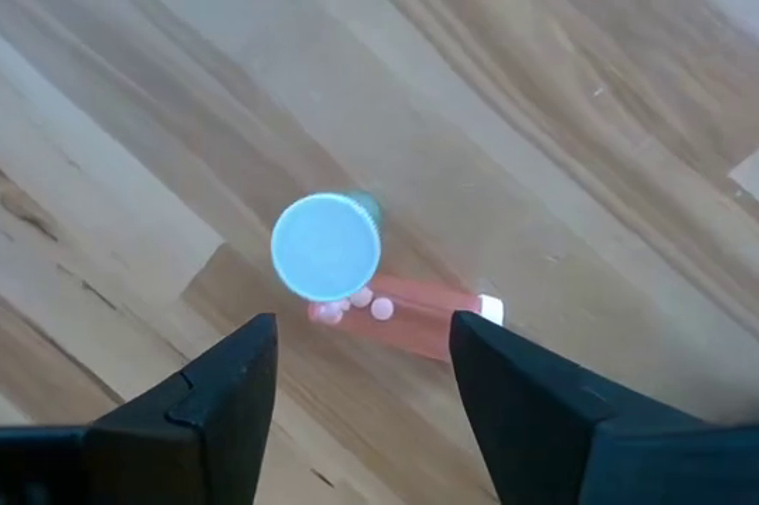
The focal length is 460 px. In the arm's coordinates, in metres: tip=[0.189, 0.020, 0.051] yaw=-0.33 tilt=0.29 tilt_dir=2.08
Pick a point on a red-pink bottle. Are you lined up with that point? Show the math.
Red-pink bottle: at (411, 299)
Spot straight below the gripper: (394, 271)
Gap right in the picture ≈ 0.007 m
Gap up in the picture ≈ -0.010 m
Picture right, in the arm's axes = (cos(yaw), sin(yaw)) = (cos(-0.33), sin(-0.33)) = (0.946, -0.324)
Picture up, in the arm's axes = (-sin(yaw), cos(yaw)) = (0.324, 0.946)
Move = gap right × picture right + gap up × picture up = 0.007 × (0.946, -0.324) + (-0.010) × (0.324, 0.946) = (0.003, -0.012) m
Goal = tip + move = (0.189, 0.020) + (0.003, -0.012) = (0.192, 0.008) m
Distance to move = √(0.003² + (-0.012)²) = 0.012 m
Lined up (within 0.02 m)? 0.012 < 0.02, so yes
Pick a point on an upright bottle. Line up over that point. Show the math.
Upright bottle: at (325, 247)
Spot straight below the gripper: (394, 271)
Gap right in the picture ≈ -0.012 m
Gap up in the picture ≈ 0.019 m
Picture right, in the arm's axes = (cos(yaw), sin(yaw)) = (cos(-0.33), sin(-0.33)) = (0.946, -0.324)
Picture up, in the arm's axes = (-sin(yaw), cos(yaw)) = (0.324, 0.946)
Move = gap right × picture right + gap up × picture up = -0.012 × (0.946, -0.324) + 0.019 × (0.324, 0.946) = (-0.005, 0.022) m
Goal = tip + move = (0.189, 0.020) + (-0.005, 0.022) = (0.184, 0.042) m
Distance to move = √((-0.005)² + 0.022²) = 0.023 m
Lined up before moving (within 0.02 m)? 0.023 ≥ 0.02, so no
